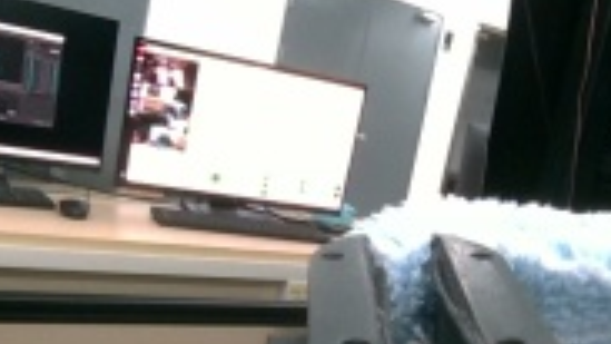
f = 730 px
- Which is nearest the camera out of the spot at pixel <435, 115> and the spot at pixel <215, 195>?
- The spot at pixel <215, 195> is nearer.
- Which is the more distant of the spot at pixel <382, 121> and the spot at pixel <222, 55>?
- That would be the spot at pixel <382, 121>.
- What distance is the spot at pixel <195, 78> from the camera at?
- Roughly 1.81 metres.
